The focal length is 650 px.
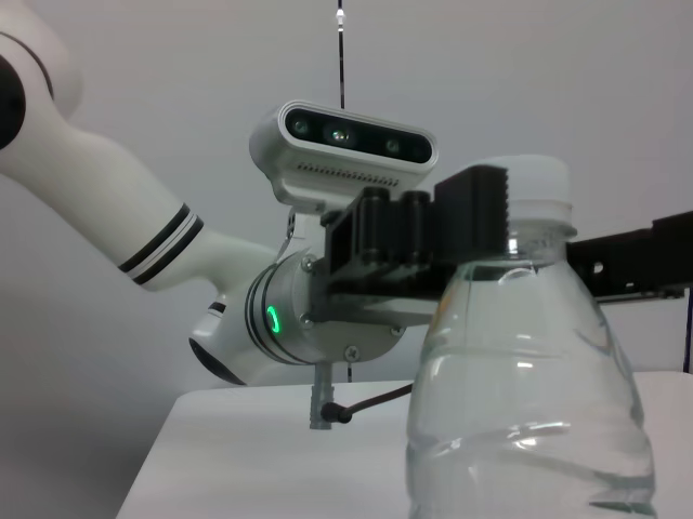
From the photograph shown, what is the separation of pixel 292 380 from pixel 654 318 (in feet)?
1.413

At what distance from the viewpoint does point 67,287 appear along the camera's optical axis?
68.9cm

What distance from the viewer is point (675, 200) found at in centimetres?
75.4

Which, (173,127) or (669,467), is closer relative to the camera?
(669,467)

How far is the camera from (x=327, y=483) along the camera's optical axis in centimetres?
53.4

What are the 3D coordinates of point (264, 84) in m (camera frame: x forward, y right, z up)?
(0.698, -0.094, 0.187)

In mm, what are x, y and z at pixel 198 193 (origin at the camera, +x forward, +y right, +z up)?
(698, -165, 72)

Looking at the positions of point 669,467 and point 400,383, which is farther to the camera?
point 400,383

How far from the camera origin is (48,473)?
71.4 centimetres

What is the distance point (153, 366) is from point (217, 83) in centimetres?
31.2

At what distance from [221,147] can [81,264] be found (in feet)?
0.621

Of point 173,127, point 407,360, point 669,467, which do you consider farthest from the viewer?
point 407,360

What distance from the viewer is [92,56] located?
67.0cm

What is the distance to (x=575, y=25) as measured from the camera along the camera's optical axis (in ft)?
2.348

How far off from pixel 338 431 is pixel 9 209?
1.316 feet

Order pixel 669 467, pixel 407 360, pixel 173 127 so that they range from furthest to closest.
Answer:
pixel 407 360, pixel 173 127, pixel 669 467

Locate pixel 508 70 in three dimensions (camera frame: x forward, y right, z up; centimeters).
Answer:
(72.1, 16.9, 20.8)

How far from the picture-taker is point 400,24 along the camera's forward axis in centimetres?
70.4

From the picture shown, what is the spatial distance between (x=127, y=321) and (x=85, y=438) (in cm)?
13.7

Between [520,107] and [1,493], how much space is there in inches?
27.64

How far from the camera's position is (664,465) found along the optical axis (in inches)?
22.03

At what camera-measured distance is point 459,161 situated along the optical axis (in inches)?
28.99

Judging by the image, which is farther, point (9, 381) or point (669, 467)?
point (9, 381)
